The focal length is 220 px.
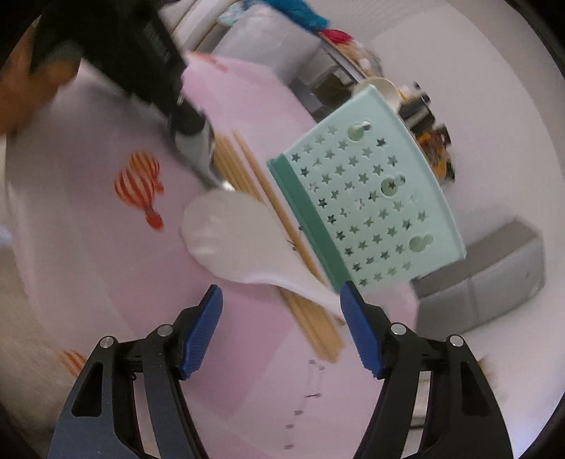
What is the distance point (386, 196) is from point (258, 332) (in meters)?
0.165

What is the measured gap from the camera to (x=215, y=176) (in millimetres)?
188

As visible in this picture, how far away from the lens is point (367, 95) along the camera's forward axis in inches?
6.46

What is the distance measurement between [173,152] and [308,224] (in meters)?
0.159

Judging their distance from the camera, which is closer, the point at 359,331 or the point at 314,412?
the point at 359,331

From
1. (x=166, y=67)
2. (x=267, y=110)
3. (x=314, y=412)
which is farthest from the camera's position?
(x=267, y=110)

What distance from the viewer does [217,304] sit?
11.1cm

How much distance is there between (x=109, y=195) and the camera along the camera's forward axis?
11.3 cm

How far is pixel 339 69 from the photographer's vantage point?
1397 mm

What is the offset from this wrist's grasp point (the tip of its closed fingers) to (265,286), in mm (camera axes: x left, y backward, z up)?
(14, -56, -9)

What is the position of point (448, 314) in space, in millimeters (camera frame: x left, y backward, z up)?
(-1564, -1473, -750)

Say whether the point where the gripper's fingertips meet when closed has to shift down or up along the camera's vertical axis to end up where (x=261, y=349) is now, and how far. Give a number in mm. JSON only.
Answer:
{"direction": "down", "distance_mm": 53}

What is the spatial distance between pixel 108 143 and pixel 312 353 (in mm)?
259

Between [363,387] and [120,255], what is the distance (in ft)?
0.997

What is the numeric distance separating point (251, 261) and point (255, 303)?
0.112 ft

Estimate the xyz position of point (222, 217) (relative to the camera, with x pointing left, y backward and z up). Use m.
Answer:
(0.047, -0.175, 0.014)

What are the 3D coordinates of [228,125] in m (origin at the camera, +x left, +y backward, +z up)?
(0.063, -0.240, 0.133)

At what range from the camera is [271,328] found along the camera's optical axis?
0.554 ft

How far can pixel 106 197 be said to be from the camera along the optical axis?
0.110m

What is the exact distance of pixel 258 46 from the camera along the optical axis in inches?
28.54

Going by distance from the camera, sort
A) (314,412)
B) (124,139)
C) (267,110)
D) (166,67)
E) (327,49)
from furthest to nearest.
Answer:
1. (327,49)
2. (267,110)
3. (314,412)
4. (124,139)
5. (166,67)

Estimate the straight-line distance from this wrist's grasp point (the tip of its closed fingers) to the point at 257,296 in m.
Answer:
0.051

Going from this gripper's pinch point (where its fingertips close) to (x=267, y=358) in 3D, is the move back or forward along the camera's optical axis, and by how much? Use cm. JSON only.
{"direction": "forward", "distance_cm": 2.3}

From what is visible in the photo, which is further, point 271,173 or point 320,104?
point 320,104

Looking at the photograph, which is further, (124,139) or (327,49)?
(327,49)

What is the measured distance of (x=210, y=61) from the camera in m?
0.285

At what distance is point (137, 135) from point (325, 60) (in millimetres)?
2102
